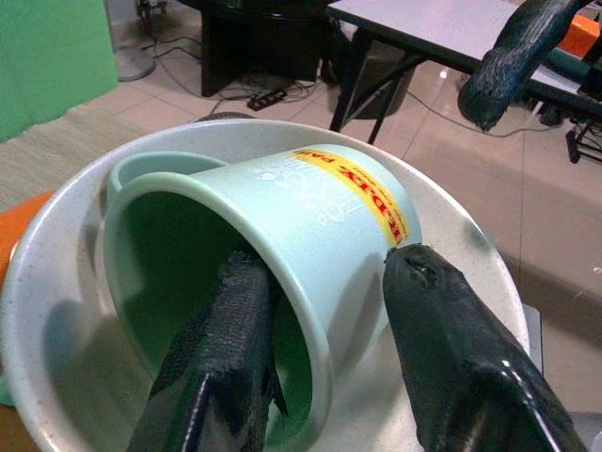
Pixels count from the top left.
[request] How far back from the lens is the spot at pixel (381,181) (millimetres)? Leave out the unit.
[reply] 119
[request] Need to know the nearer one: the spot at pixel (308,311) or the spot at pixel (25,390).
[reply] spot at pixel (308,311)
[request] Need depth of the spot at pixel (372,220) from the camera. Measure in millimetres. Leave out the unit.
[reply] 114
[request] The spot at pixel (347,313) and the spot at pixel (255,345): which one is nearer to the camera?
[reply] spot at pixel (255,345)
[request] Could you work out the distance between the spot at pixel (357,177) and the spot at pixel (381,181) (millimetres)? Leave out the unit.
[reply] 10
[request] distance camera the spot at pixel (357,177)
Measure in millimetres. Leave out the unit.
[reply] 113
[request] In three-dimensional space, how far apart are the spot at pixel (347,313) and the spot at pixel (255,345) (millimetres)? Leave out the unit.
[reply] 37
